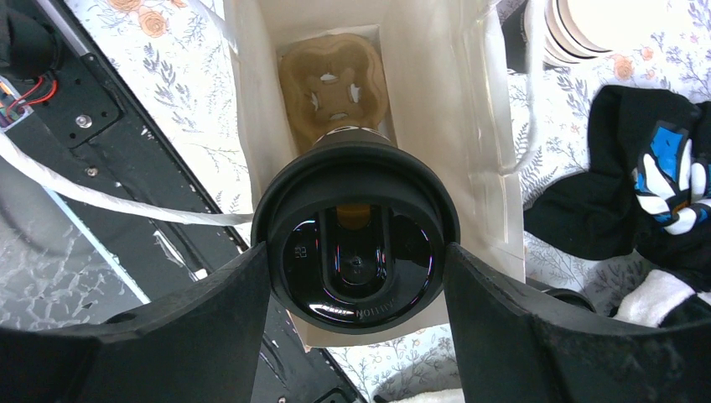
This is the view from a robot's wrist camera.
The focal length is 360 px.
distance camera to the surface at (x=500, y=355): 3.4 in
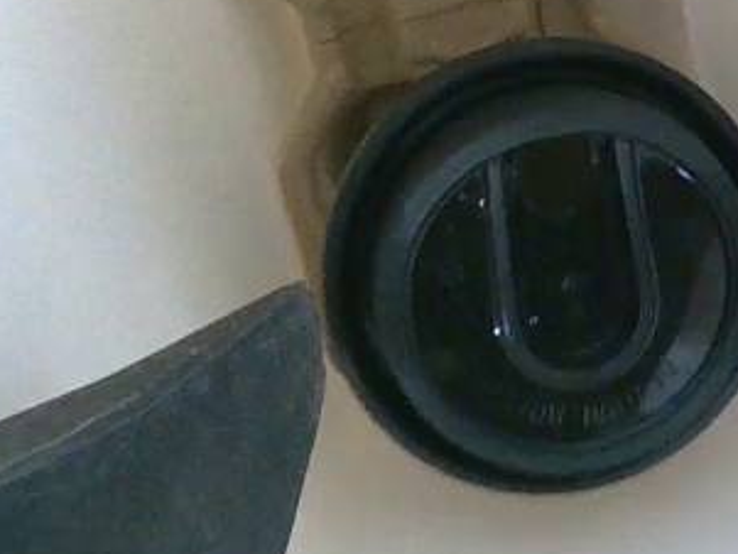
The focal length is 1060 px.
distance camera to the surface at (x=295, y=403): 5.7 in
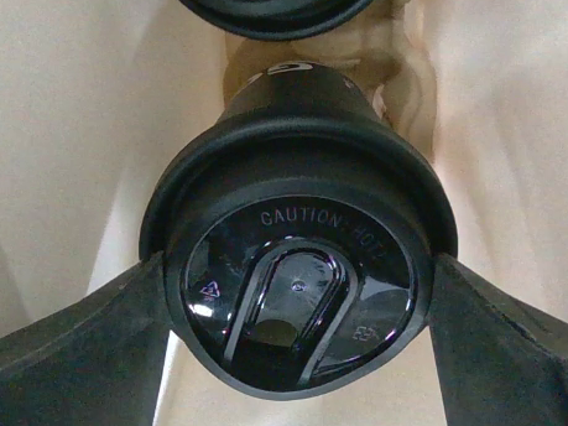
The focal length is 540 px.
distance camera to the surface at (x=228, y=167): 5.1 in
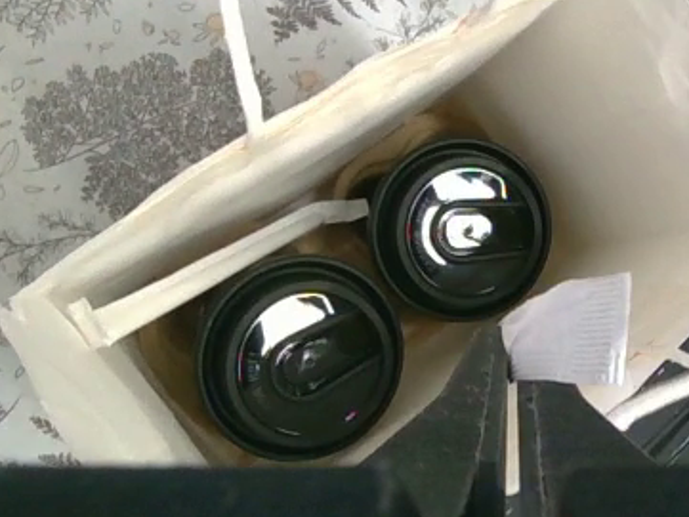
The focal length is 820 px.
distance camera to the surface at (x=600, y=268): 14.7 in
